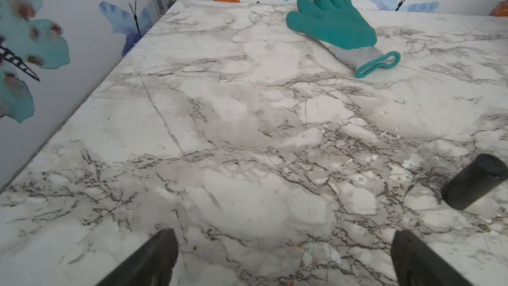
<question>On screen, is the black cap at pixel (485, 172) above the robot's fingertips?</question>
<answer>Yes.</answer>
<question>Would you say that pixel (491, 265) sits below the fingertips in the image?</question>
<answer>Yes.</answer>
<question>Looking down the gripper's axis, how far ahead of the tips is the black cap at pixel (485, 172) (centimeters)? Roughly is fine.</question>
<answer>5 cm more.</answer>
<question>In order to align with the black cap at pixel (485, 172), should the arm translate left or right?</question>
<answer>From what I can see, right.</answer>
